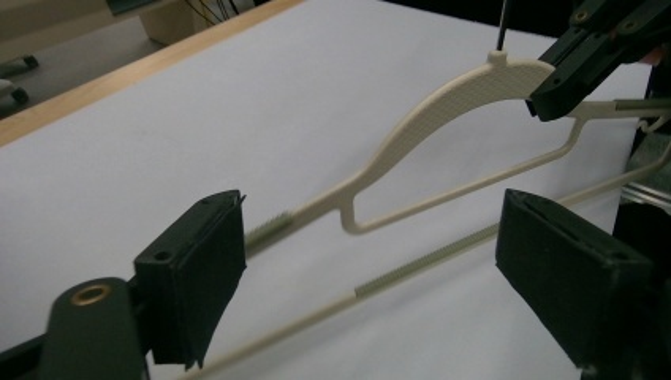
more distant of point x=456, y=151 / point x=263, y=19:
point x=263, y=19
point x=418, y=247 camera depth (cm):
24.7
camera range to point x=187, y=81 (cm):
41.1
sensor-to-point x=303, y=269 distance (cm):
23.7
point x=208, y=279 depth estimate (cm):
7.5
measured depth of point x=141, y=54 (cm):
176.1
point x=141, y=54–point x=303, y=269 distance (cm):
196.1
